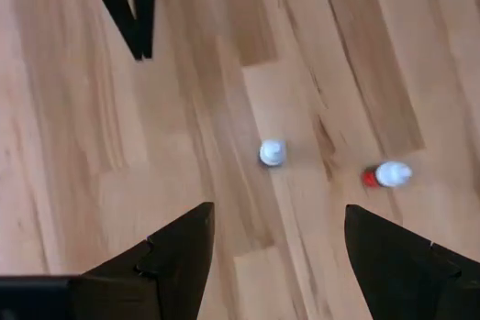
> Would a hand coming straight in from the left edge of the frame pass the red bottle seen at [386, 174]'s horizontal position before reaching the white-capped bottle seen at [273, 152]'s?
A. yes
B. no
B
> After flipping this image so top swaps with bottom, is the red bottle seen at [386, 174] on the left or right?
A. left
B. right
B
